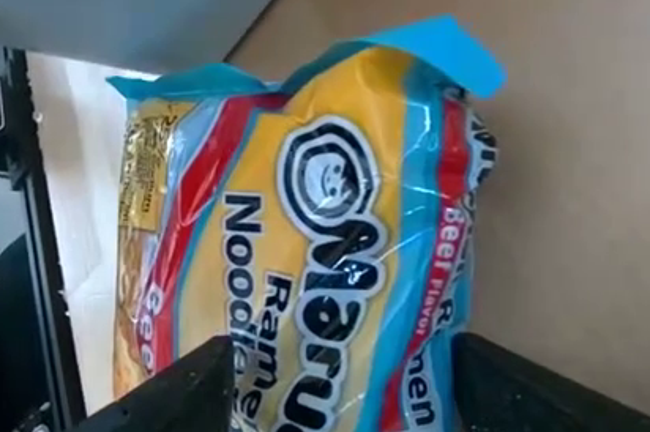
What lateral offset do the fingertips have to make up to be aligned with the yellow packet seen at [338, 256]? -> left by 0.5 cm
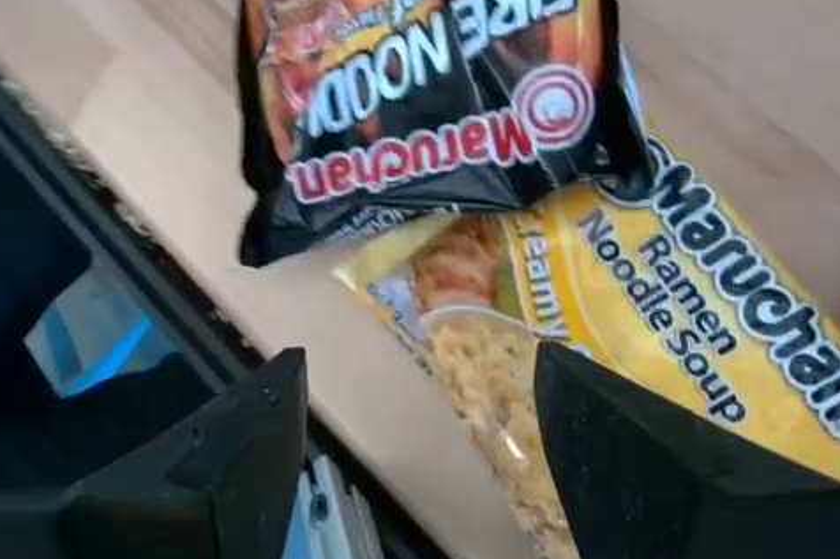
What lateral offset do the fingertips have to make up to be aligned with the yellow ramen packet seen at [667, 371]? -> right by 6.8 cm
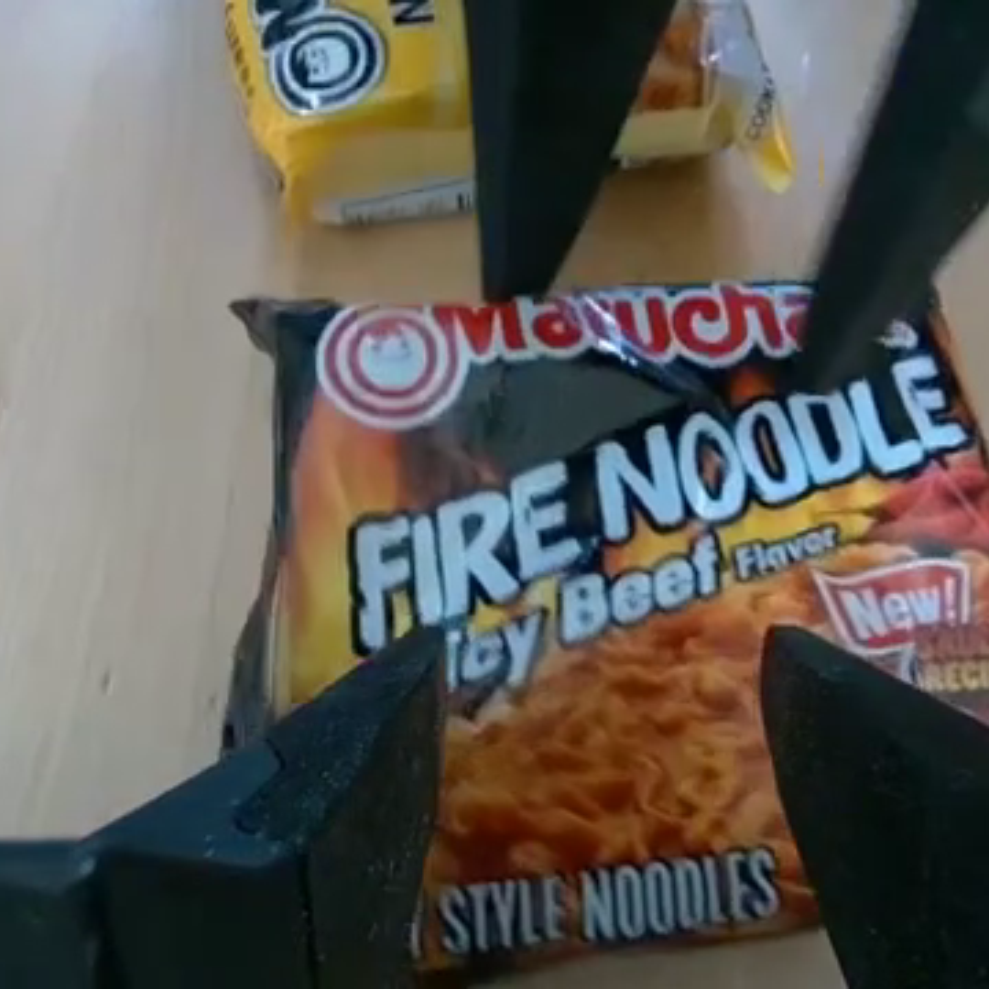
What lateral offset do the fingertips have to make up to be aligned with the Maruchan logo seen at [460, 361]? -> left by 2.0 cm
